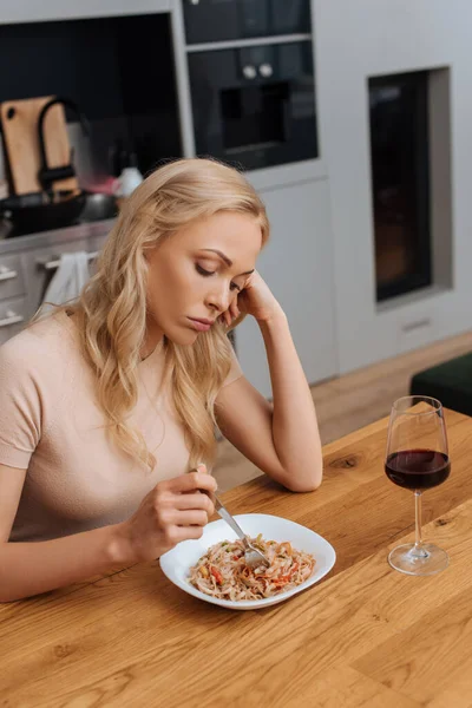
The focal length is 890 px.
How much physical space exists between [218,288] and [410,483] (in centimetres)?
43

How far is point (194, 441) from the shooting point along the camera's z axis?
157cm

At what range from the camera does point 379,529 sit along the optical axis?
1364mm

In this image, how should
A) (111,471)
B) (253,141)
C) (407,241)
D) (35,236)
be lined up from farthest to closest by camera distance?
1. (407,241)
2. (253,141)
3. (35,236)
4. (111,471)

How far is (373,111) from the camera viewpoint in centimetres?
421

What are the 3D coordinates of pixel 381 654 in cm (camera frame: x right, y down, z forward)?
(17, 36, 107)

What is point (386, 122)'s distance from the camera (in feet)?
14.1

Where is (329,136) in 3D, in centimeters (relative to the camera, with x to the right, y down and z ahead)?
(41, -95, 387)

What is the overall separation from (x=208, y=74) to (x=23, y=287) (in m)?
1.12

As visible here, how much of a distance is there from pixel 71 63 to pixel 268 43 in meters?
0.80

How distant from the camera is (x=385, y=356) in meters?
4.36

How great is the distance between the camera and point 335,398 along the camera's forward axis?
3926 millimetres

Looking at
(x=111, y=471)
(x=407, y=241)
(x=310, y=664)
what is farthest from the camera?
(x=407, y=241)

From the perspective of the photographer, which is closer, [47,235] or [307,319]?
[47,235]

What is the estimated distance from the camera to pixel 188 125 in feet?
11.2

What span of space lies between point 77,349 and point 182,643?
0.54 m

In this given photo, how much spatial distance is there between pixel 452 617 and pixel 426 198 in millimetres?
3683

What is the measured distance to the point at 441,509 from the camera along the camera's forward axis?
1412 millimetres

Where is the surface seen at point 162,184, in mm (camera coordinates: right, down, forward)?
(-118, -272, 1426)

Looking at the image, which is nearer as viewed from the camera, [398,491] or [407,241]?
[398,491]

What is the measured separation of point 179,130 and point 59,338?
7.08 ft

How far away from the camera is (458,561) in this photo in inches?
49.6

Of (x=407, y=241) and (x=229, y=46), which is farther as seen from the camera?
(x=407, y=241)
